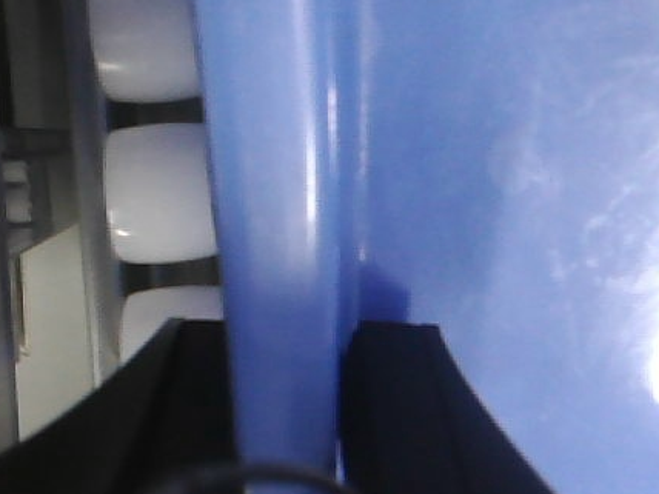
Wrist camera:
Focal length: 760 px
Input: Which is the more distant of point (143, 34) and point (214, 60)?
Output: That's point (143, 34).
